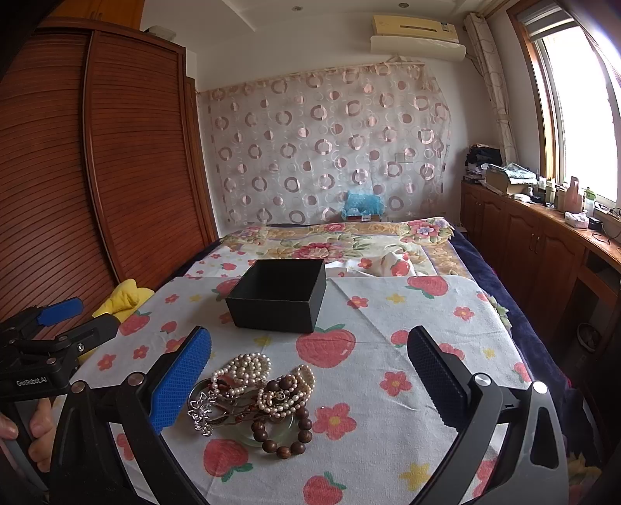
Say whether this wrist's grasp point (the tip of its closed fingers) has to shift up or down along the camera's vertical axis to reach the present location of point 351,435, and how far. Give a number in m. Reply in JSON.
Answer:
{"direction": "down", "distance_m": 0.132}

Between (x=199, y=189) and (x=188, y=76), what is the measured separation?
1544 mm

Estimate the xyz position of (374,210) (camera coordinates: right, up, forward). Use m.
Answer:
(0.572, 0.454, 2.025)

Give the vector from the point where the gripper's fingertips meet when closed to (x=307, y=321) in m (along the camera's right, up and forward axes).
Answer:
(-0.004, -0.044, 0.189)

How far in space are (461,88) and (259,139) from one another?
2.019 meters

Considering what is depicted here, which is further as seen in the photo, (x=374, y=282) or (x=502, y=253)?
(x=502, y=253)

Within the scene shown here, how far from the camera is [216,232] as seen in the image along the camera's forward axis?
2421mm

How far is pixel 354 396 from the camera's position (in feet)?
0.747

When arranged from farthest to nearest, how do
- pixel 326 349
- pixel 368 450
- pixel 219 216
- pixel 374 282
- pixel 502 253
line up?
pixel 219 216, pixel 502 253, pixel 374 282, pixel 326 349, pixel 368 450

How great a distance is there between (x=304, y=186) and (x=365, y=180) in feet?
1.853

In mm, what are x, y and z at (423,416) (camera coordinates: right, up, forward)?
(116, -157, 186)

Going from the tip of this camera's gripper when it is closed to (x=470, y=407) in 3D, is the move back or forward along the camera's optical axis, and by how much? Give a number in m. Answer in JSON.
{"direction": "back", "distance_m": 0.078}

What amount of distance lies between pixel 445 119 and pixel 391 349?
87.47 inches

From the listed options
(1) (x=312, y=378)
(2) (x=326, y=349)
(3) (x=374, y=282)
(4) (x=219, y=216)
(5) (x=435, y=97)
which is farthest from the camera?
(4) (x=219, y=216)

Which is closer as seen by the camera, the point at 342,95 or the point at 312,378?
the point at 312,378

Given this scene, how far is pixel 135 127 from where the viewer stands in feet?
2.514

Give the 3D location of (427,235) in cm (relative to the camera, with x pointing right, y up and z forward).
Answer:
(68.3, 15.4, 125.6)

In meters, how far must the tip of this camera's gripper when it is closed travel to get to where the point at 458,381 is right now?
0.084

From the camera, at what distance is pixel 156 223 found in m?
1.002

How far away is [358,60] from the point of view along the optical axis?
1533mm

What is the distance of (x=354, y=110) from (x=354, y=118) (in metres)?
0.074

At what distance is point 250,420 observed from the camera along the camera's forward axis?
204 mm

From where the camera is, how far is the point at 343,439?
0.596 ft

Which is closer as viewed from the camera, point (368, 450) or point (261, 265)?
point (368, 450)

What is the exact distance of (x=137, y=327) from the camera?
14.44 inches

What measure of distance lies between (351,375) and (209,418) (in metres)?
0.172

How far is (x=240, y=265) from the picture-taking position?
1.156 meters
